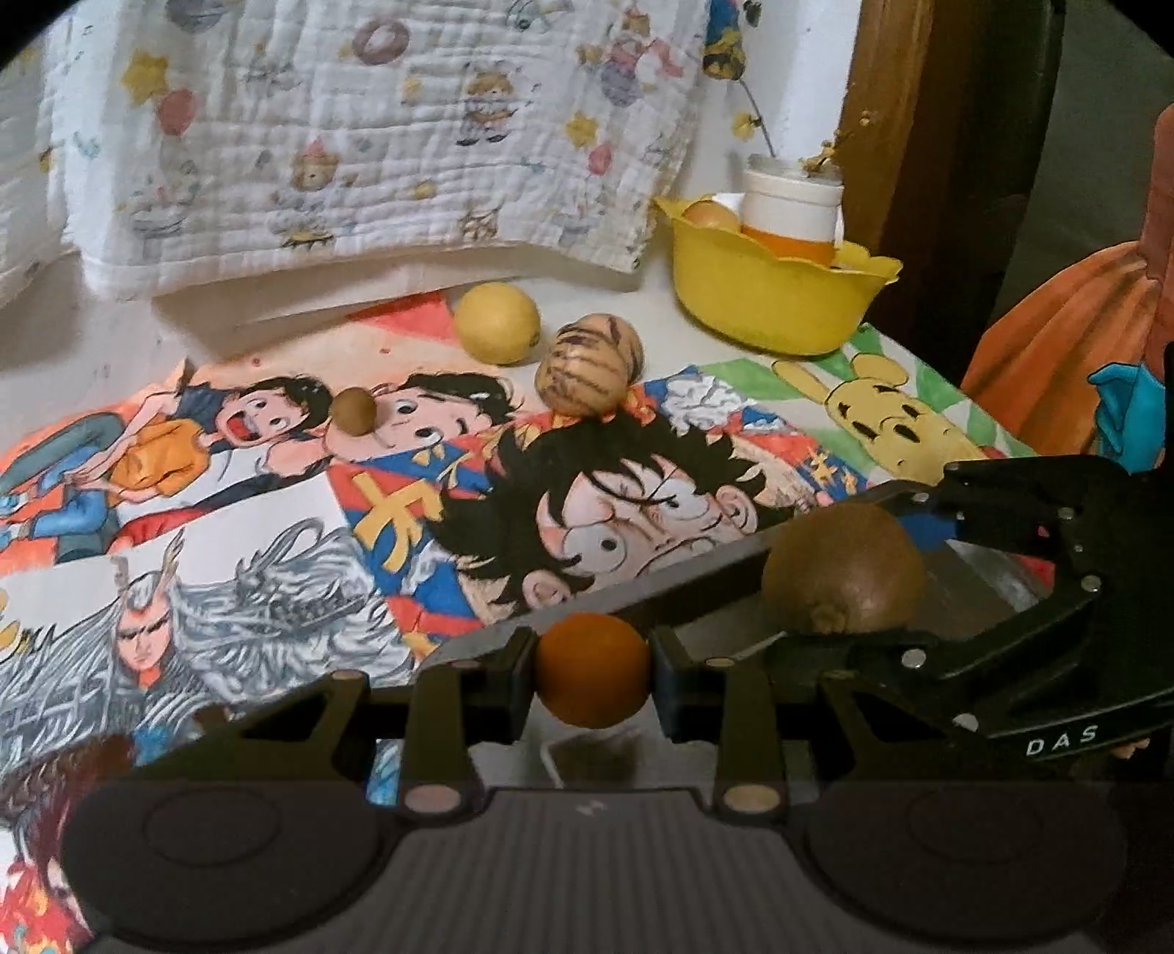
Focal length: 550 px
In this image, is the striped tan melon-like fruit located at (x=580, y=379) narrower than 100 mm? -> Yes.
what is distance between the striped tan melon-like fruit located at (x=580, y=379) and the yellow plastic bowl located at (x=784, y=306)
Report lengths in millimetres. Roughly is fine. -> About 192 mm, straight-line.
